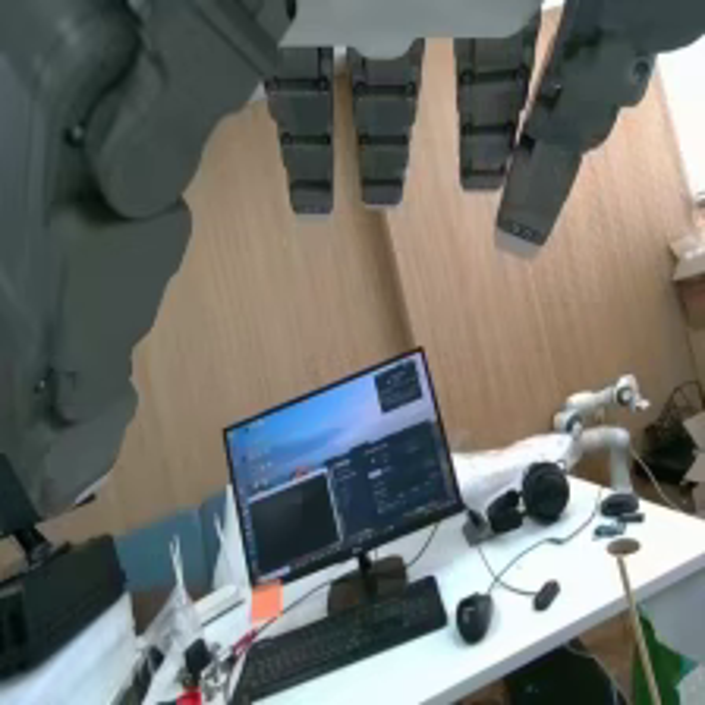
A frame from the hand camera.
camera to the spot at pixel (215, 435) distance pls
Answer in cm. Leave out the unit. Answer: 272.5
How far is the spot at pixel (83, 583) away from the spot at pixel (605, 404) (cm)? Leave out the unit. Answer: 269.3
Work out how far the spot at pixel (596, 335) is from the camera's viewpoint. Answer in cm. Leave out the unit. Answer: 287.8
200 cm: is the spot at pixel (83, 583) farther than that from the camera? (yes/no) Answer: no
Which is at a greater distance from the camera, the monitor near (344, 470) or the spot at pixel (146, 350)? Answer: spot at pixel (146, 350)
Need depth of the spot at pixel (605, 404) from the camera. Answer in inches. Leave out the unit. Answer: 102.8
